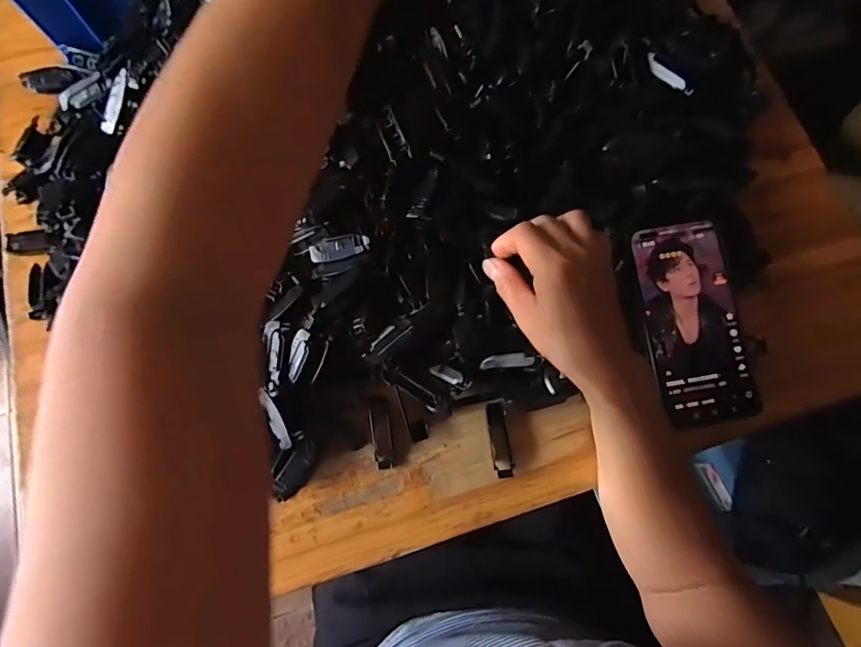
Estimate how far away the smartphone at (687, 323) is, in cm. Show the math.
Edges: (666, 225), (716, 422)
Physical size parallel to the image plane ≈ 16.2 cm
Apparent size = sqrt((716 - 666)^2 + (422 - 225)^2) = 203 px
Focal length ≈ 460 px
Depth = focal length * physical size / apparent size = 460 * 16.2 / 203 = 36.7 cm
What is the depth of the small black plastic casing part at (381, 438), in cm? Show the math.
Edges: (377, 397), (385, 469)
Physical size parallel to the image plane ≈ 5.7 cm
Apparent size = sqrt((385 - 377)^2 + (469 - 397)^2) = 72 px
Depth = focal length * physical size / apparent size = 460 * 5.7 / 72 = 36.4 cm
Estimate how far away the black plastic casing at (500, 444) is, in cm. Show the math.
Edges: (493, 401), (505, 477)
Physical size parallel to the image plane ≈ 6.1 cm
Apparent size = sqrt((505 - 493)^2 + (477 - 401)^2) = 77 px
Depth = focal length * physical size / apparent size = 460 * 6.1 / 77 = 36.4 cm
